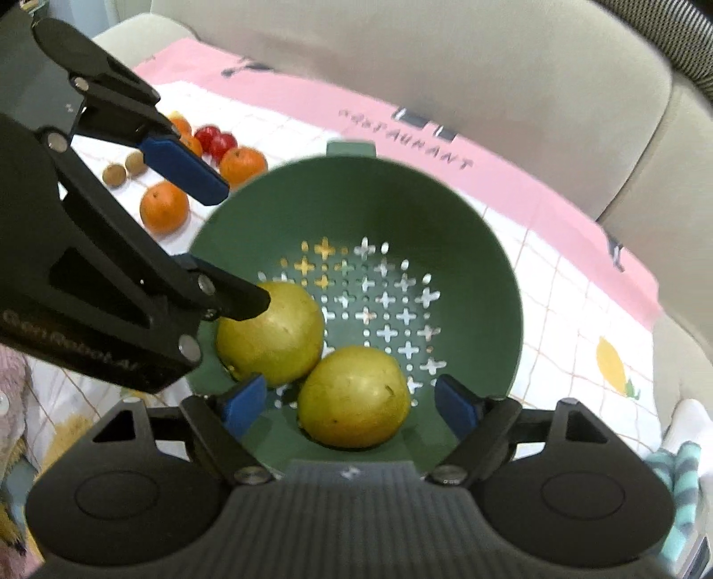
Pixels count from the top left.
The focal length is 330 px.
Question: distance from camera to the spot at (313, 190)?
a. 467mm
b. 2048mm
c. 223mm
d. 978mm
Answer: c

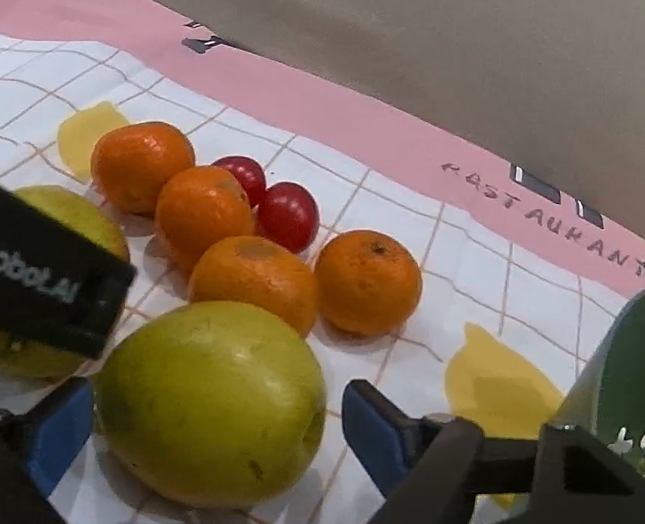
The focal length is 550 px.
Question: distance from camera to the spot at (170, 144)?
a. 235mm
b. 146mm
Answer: a

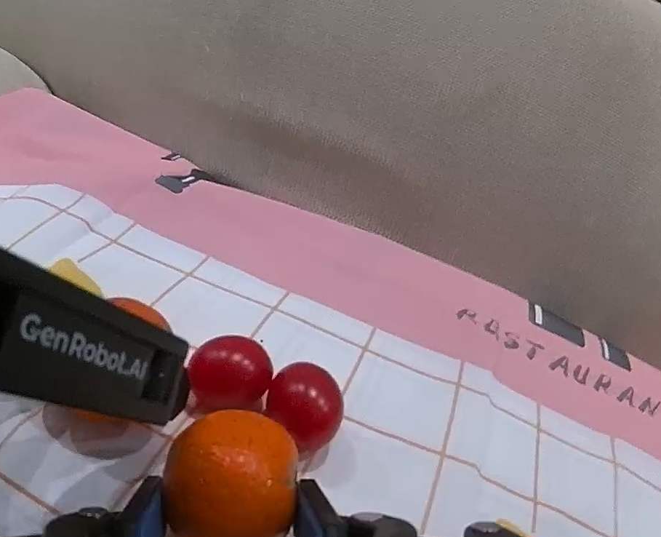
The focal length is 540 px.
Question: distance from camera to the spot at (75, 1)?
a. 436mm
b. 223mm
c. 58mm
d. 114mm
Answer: a

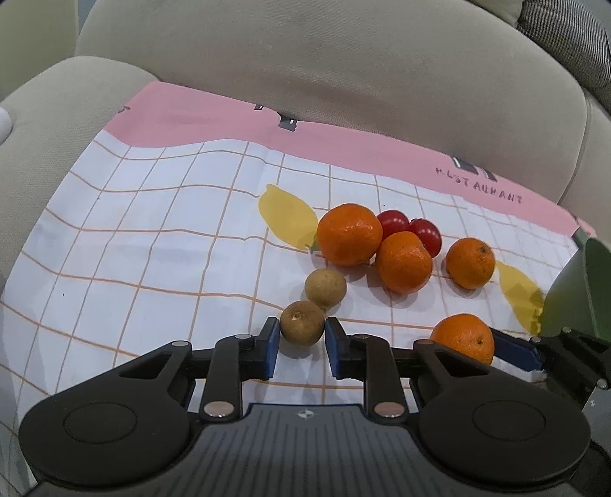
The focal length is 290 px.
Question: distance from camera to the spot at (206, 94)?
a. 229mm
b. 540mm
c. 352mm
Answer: c

